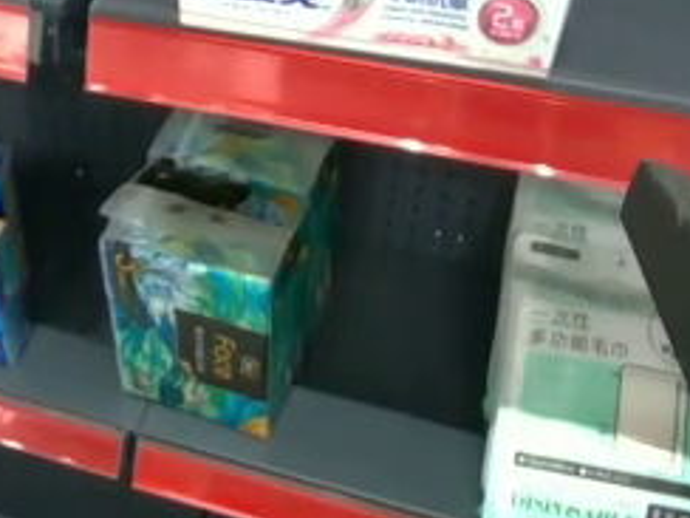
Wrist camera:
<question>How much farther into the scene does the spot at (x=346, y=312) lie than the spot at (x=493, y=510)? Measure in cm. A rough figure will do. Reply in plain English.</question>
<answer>The spot at (x=346, y=312) is more remote from the camera than the spot at (x=493, y=510) by 14 cm.</answer>
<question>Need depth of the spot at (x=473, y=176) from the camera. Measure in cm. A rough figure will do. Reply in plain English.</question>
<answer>From the lens, the spot at (x=473, y=176) is about 82 cm away.</answer>
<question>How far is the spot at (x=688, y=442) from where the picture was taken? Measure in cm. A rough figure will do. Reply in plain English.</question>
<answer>Measured from the camera, the spot at (x=688, y=442) is 69 cm away.</answer>
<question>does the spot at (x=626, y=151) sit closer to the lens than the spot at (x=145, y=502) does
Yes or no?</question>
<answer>Yes</answer>
